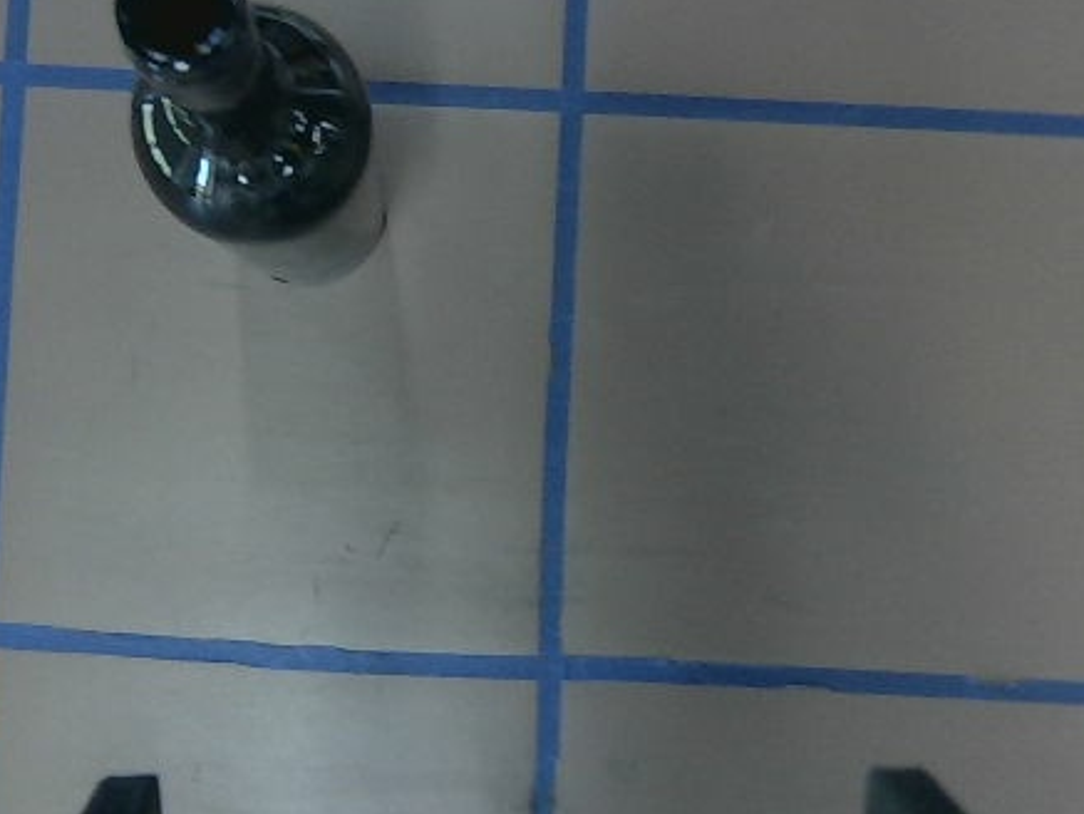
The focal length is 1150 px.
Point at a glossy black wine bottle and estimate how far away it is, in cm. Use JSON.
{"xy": [251, 107], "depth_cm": 29.6}
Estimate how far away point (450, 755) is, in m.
0.480
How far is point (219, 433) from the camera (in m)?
0.485
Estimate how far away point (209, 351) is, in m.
0.486
